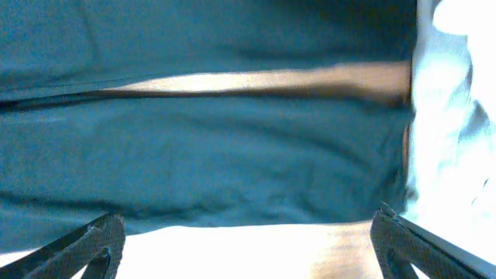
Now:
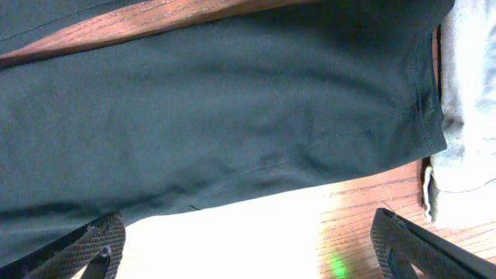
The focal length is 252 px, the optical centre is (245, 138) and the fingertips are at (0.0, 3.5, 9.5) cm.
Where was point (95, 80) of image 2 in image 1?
[164, 118]
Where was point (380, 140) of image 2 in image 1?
[360, 197]
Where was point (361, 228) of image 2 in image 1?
[340, 267]
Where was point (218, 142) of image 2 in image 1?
[241, 178]
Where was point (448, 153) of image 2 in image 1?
[408, 216]
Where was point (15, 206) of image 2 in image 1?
[69, 198]
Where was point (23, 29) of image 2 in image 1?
[126, 75]
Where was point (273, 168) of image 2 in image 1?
[279, 205]
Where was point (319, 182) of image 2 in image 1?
[312, 221]
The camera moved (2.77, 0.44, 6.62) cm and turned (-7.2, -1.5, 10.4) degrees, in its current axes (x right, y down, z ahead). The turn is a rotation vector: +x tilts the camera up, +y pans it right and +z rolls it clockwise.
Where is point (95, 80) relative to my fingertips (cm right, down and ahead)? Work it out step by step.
Same point in image 1: (164, 118)
Lens distortion: small
Without the rotation = (164, 118) rotated by (7.2, 1.5, -10.4) degrees = (165, 101)
Parallax in x = 165 - 95 = 70 px
Pixels from centre = 165 - 245 = -80 px
Depth = (focal length × move right - pixels from centre × move ahead) / parallax = (252 × 2.77 - (-80) × 6.62) / 70 = (698.04 - (-529.6)) / 70 = 1227.64 / 70 = 17.5 cm
Right of the camera = (x - centre x) × depth / focal length = (95 - 245) × 17.5 / 252 = -10.4 cm
Down from the camera = (y - centre y) × depth / focal length = (80 - 138) × 17.5 / 252 = -4.0 cm
From the fingertips = (right, down, depth) - fingertips = (-10.4, -4.0, 17.5) - (0.0, 3.5, 9.5) = (-10.4, -7.5, 8.0) cm
Would the fingertips close on that exact spot? no
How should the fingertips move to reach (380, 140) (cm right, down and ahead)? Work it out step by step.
Same point in image 1: (360, 197)
Lens distortion: small
Without the rotation = (360, 197) rotated by (7.2, 1.5, -10.4) degrees = (372, 143)
Parallax in x = 372 - 380 = -8 px, too small to triangulate
Estimated depth ≈ 18.6 cm
Right of the camera = (x - centre x) × depth / focal length = (380 - 245) × 18.6 / 252 = 10.0 cm
Down from the camera = (y - centre y) × depth / focal length = (140 - 138) × 18.6 / 252 = 0.1 cm
From the fingertips = (right, down, depth) - fingertips = (10.0, 0.1, 18.6) - (0.0, 3.5, 9.5) = (10.0, -3.4, 9.1) cm
Would the fingertips close on that exact spot? no
